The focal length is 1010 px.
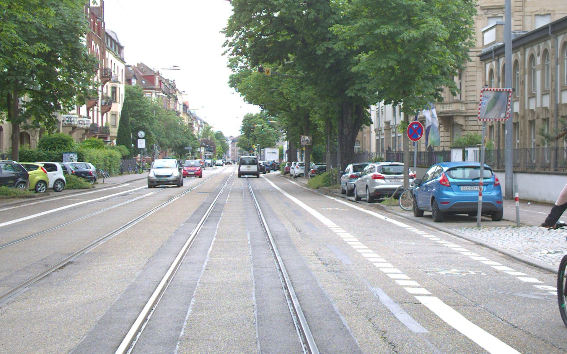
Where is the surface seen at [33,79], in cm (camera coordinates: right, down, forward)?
(-1151, -435, 4701)

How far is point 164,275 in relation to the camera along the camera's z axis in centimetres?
1294

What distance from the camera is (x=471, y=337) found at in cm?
887

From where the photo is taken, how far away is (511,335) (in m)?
9.00

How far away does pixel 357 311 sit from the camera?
33.2ft

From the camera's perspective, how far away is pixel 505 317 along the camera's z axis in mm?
10203

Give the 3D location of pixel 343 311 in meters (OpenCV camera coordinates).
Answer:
(0.61, 1.37, 10.07)

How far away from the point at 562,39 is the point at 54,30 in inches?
969

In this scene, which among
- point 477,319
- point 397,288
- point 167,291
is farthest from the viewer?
point 397,288

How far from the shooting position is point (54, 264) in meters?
14.3

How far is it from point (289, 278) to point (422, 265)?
2765 millimetres

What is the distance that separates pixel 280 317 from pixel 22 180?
31907mm

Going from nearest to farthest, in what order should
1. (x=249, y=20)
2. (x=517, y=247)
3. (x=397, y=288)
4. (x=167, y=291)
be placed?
(x=167, y=291) < (x=397, y=288) < (x=517, y=247) < (x=249, y=20)

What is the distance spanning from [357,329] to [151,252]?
24.4 ft

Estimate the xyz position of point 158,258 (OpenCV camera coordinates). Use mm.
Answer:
(-1824, 1257, 14973)

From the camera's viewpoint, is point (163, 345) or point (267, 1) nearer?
point (163, 345)

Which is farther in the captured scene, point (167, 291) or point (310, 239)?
point (310, 239)

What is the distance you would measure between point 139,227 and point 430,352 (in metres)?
14.6

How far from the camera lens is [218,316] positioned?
31.5ft

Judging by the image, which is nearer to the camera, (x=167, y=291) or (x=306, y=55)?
(x=167, y=291)

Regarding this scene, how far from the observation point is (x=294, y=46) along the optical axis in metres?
53.6

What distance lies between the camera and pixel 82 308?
32.9ft

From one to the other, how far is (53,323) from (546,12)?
67.2m
